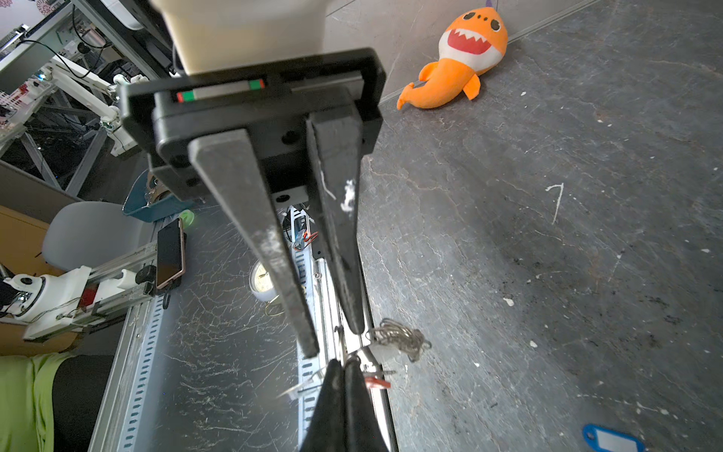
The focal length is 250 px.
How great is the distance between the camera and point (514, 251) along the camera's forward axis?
37.0 centimetres

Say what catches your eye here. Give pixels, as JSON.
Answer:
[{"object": "red-tagged key", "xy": [377, 381]}]

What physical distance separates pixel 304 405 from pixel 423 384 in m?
0.178

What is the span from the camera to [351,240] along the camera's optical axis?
0.320 ft

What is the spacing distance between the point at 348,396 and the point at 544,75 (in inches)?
25.44

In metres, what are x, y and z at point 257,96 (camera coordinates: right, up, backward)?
(-0.034, 0.047, -0.098)

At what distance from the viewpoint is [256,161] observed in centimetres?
9.0

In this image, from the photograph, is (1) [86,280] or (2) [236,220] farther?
(1) [86,280]

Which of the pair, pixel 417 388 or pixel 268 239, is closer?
pixel 268 239

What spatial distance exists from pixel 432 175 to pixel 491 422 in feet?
1.163

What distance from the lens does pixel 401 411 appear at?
1.098 ft

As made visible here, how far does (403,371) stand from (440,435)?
7.5 centimetres

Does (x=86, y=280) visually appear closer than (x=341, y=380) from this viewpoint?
No

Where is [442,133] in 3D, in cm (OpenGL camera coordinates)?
(19.6, 17.5, -51.2)

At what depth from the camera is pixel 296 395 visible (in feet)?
1.274

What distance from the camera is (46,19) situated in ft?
1.915

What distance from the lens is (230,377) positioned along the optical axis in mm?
441

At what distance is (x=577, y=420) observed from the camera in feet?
0.904
